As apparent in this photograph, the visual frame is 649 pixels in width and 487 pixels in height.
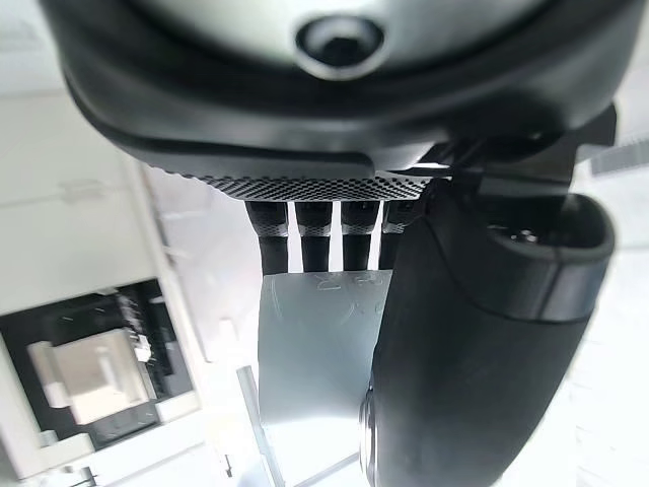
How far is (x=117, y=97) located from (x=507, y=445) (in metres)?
0.10

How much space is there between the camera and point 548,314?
0.05 m

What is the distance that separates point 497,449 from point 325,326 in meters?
0.07

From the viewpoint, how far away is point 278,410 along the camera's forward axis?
104 mm

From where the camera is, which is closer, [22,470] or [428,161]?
[428,161]

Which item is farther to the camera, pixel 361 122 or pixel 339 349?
pixel 339 349

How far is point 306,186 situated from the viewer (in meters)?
0.09

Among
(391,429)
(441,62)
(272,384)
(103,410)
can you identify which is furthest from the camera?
(103,410)

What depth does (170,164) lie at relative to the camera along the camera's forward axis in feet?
0.20

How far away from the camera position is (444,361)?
0.216 feet

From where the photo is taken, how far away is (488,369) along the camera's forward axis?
0.206 ft

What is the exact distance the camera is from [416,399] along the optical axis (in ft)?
0.23

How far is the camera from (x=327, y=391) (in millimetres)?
106

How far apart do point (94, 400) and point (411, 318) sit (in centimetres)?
135.4

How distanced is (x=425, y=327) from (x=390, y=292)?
1.3 centimetres

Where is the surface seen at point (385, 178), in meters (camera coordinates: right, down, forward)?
(0.012, -0.020, 0.078)

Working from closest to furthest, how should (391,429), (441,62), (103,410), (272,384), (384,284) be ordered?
(441,62)
(391,429)
(272,384)
(384,284)
(103,410)

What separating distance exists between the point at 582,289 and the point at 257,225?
0.383ft

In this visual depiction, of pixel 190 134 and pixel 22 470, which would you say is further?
pixel 22 470

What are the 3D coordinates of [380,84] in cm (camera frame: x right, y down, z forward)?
(0.6, -2.6, 4.7)

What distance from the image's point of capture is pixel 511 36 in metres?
0.04

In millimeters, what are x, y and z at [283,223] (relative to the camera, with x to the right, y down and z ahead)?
(-26, -15, 143)

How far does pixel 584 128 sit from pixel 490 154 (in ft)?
0.06
